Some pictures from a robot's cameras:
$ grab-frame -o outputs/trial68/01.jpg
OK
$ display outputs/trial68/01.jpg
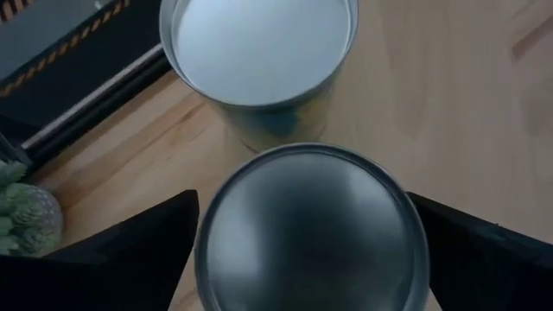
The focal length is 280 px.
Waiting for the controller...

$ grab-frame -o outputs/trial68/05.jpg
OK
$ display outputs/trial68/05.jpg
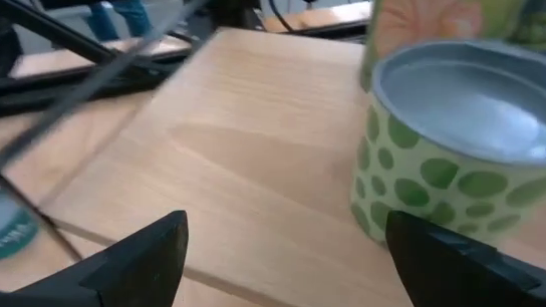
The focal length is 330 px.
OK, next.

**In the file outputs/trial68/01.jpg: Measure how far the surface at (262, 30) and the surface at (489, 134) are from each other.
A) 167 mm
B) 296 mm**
A) 167 mm

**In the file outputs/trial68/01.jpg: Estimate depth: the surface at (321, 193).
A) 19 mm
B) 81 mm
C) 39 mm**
B) 81 mm

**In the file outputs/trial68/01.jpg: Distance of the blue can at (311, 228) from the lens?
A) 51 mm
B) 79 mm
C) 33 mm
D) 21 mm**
B) 79 mm

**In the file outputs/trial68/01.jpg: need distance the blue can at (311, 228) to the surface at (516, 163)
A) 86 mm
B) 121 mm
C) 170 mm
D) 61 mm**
C) 170 mm

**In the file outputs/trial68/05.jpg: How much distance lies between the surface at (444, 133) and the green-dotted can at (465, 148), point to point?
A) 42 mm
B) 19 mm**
B) 19 mm

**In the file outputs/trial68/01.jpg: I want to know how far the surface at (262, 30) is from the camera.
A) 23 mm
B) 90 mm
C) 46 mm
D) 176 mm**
B) 90 mm

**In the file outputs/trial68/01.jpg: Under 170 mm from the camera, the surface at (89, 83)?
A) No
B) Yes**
A) No

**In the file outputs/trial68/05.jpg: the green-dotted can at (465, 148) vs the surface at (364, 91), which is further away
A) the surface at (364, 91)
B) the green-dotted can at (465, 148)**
A) the surface at (364, 91)

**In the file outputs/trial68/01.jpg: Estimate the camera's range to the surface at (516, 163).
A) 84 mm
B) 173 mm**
B) 173 mm

